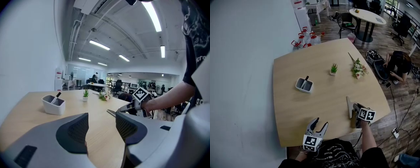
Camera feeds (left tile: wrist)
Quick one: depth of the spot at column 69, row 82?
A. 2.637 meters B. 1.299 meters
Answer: A
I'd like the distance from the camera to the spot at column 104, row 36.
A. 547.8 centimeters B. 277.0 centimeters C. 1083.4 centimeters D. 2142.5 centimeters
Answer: B
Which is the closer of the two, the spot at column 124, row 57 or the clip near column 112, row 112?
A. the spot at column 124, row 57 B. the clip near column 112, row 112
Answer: B
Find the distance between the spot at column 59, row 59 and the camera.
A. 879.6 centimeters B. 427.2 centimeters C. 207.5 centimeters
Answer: C
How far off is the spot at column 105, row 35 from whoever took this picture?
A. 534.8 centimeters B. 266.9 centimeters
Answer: B
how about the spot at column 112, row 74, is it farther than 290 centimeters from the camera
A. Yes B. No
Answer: A
